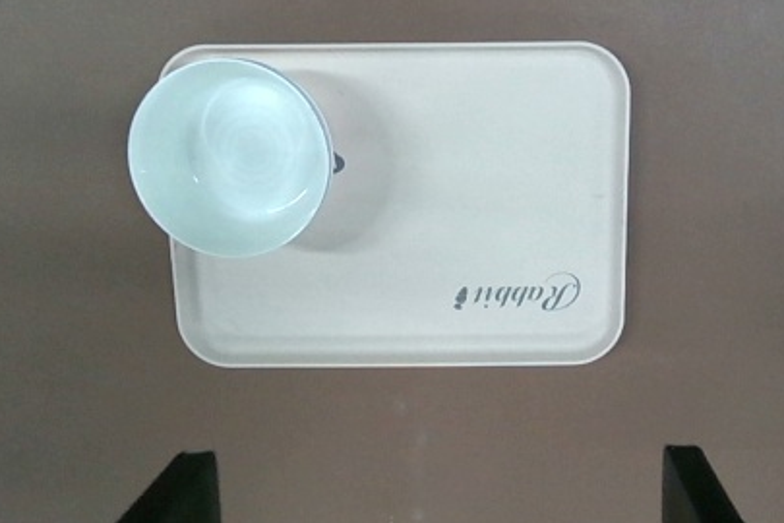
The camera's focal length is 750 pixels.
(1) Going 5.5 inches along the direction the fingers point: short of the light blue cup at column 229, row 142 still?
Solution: yep
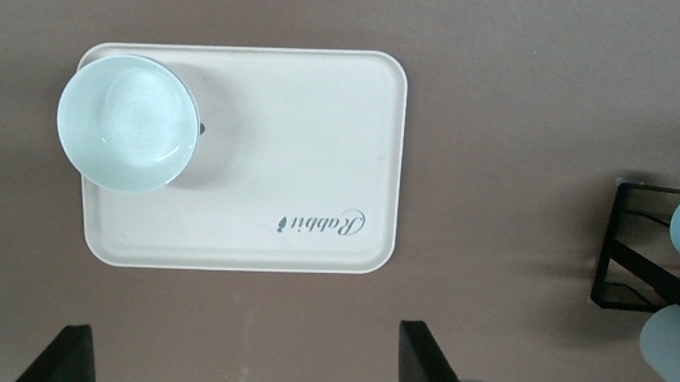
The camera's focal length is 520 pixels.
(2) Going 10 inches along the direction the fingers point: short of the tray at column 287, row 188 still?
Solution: yep
